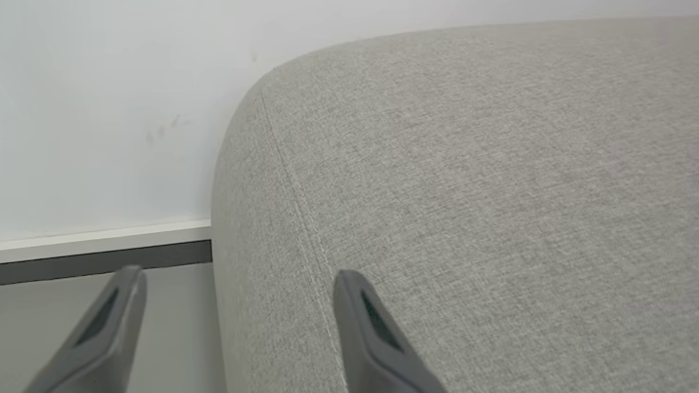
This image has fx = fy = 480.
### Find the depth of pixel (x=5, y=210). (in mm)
491 millimeters

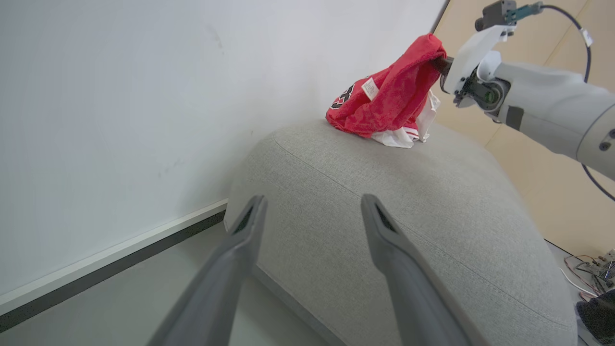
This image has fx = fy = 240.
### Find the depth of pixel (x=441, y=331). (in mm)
54 millimeters

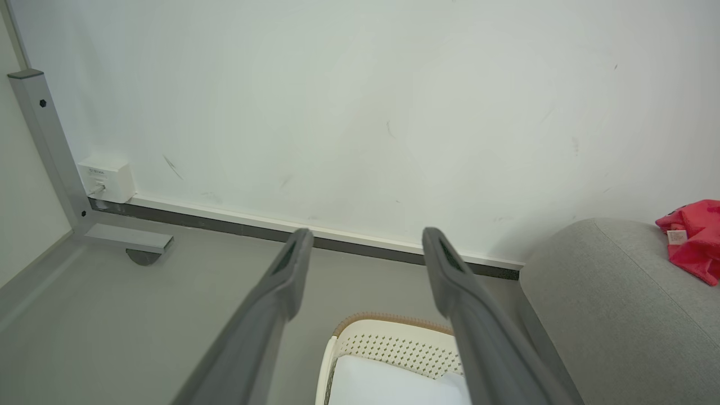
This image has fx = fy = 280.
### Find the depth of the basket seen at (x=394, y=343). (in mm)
496 millimeters

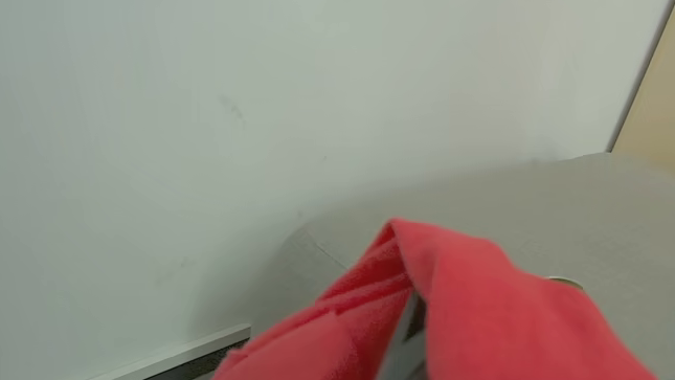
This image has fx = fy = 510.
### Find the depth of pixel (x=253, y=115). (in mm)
698 millimeters

